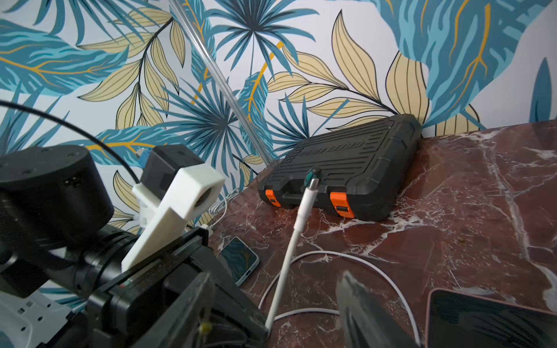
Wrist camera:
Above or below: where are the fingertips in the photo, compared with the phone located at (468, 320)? Above.
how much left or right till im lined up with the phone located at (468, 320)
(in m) Right by 0.194 m.
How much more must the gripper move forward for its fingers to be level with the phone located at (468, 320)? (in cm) 5.1 cm.
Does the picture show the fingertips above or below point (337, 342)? Above.
